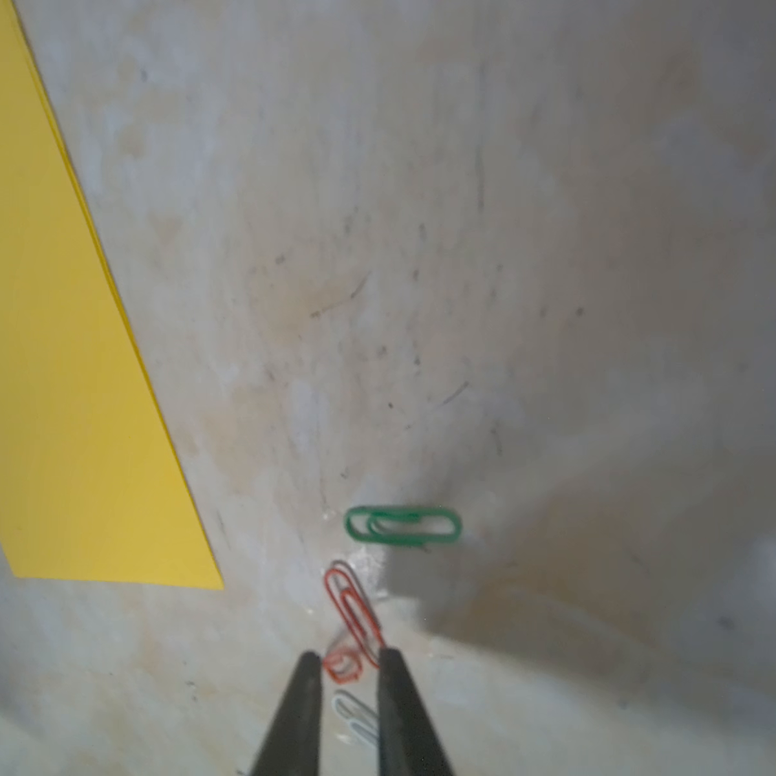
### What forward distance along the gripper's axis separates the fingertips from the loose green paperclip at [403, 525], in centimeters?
Approx. 1.1 centimeters.

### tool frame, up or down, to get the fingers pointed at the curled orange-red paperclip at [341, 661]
Down.

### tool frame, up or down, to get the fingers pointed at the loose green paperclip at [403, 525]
Up.

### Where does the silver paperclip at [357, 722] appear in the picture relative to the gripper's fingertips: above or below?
Below.

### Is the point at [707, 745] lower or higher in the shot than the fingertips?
Lower.

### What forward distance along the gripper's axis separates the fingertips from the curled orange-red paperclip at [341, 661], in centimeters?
Approx. 1.4 centimeters.

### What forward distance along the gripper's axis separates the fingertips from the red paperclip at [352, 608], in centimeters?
Approx. 1.5 centimeters.

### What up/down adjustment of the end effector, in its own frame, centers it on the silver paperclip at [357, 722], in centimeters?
3.8 centimeters down.

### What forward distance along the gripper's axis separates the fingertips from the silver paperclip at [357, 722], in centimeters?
Approx. 1.0 centimeters.

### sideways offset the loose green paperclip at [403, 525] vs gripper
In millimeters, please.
10 millimeters right.

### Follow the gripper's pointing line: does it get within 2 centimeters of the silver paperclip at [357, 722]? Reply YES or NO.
NO.

